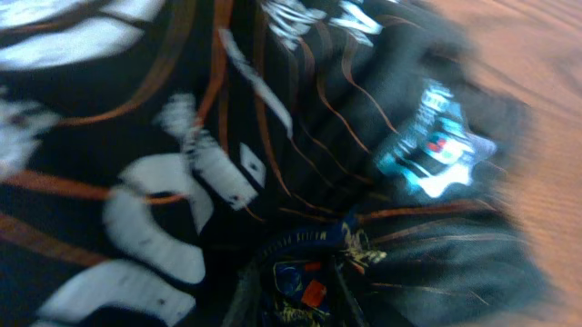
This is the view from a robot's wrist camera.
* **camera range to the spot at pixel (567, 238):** 10.4 inches
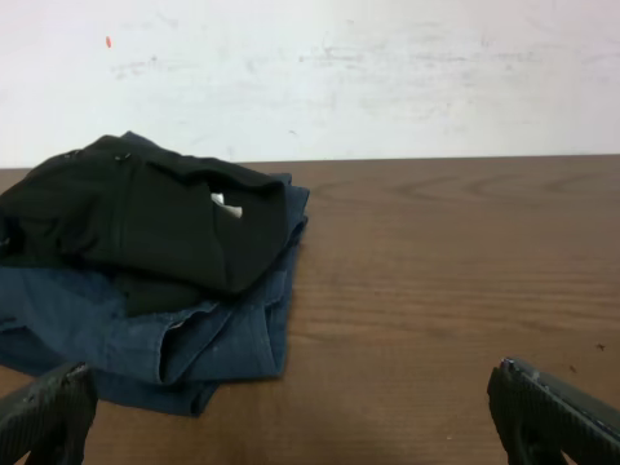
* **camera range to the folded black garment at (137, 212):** 10.4 inches
